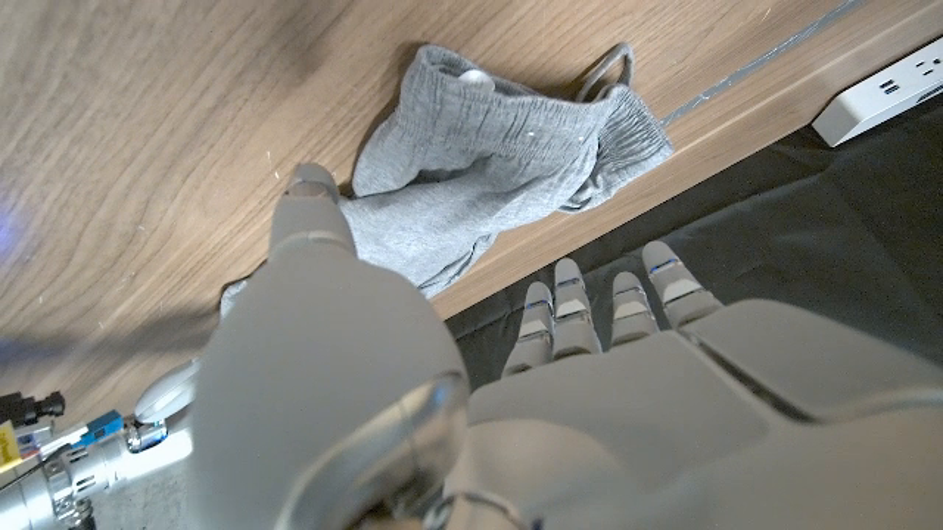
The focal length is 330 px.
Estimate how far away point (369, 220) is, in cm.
23.6
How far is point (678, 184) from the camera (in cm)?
50.5
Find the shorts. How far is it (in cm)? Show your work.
Pixel: (494, 155)
Opposite edges: (436, 46), (532, 221)
Size in pixels = √((532 − 436)² + (221 − 46)²) = 200 px
Physical size ≈ 13.2 cm
Depth = focal length × physical size ÷ size in pixels = 330 × 13.2 ÷ 200 = 21.8 cm
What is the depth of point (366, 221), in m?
0.24
